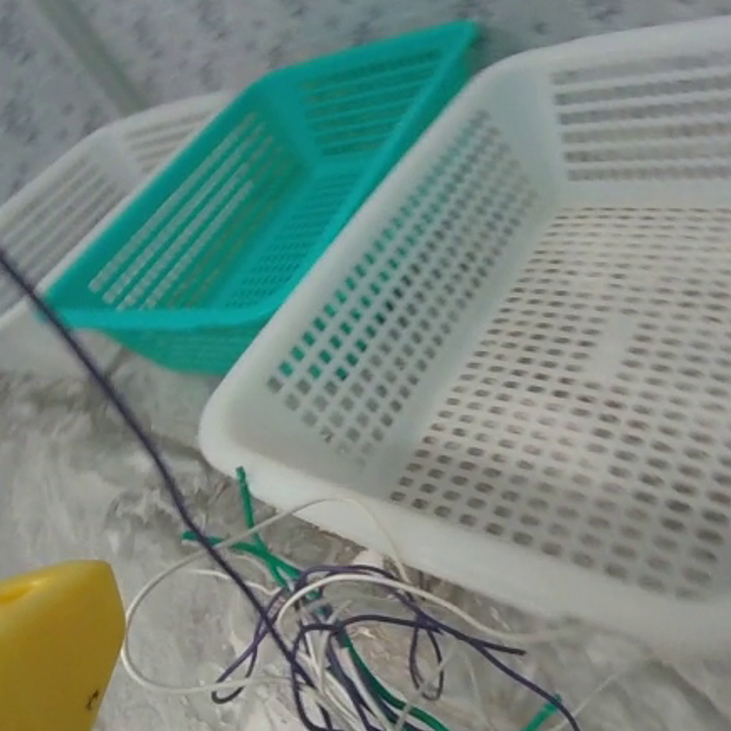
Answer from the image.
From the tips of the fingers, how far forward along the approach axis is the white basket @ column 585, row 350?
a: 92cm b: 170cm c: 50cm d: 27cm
d
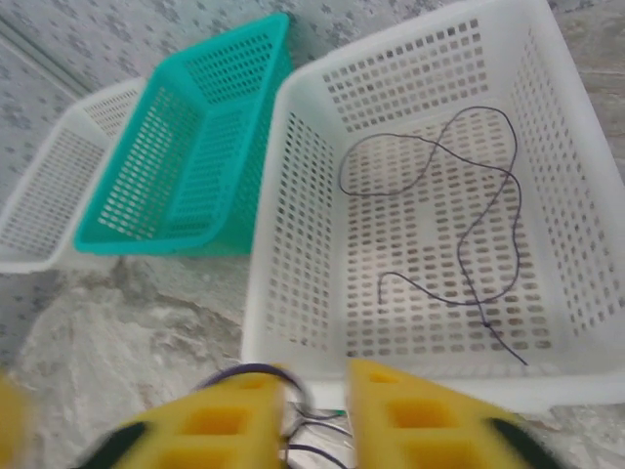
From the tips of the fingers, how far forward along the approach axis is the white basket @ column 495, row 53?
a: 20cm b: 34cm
b
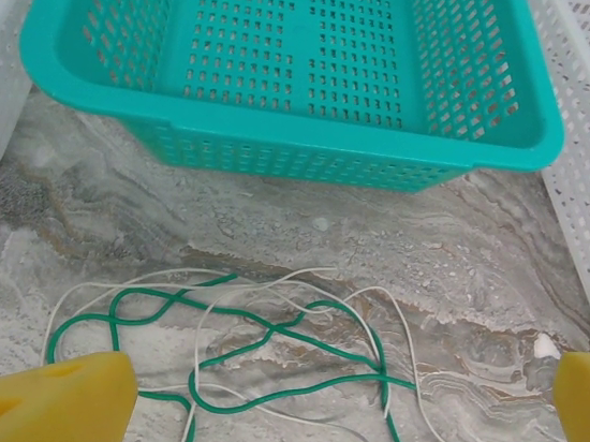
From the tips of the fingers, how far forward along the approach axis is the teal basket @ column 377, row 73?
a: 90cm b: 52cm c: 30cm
c
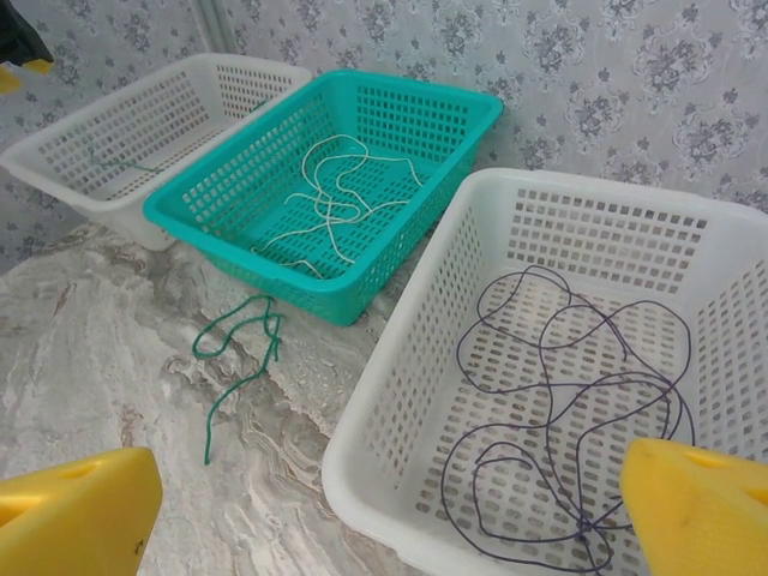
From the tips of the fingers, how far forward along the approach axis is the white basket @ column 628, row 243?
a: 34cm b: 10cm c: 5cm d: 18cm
a
